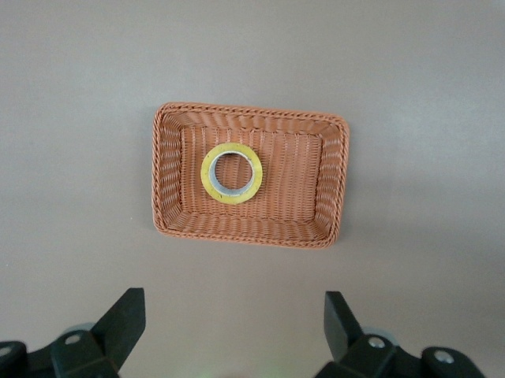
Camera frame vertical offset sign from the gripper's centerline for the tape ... up
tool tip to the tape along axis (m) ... 0.406
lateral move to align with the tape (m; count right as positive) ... -0.042
